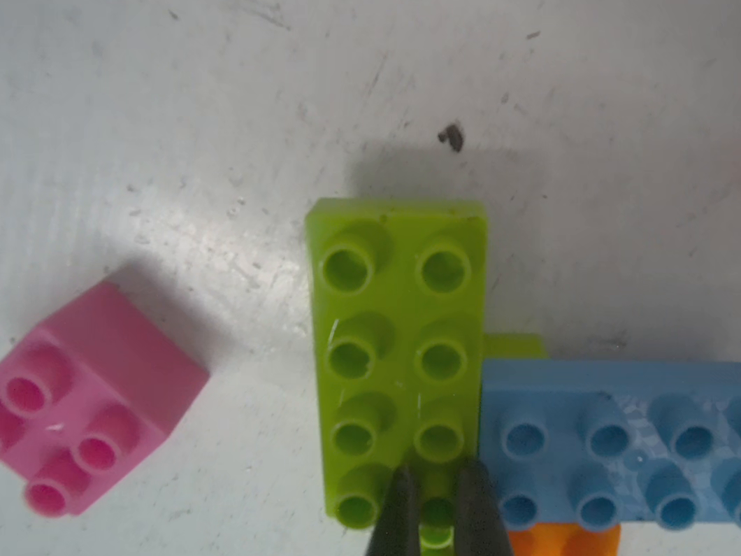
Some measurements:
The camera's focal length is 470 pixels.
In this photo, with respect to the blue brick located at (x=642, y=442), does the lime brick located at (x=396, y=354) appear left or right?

Left

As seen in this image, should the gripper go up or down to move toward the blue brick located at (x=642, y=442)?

Up

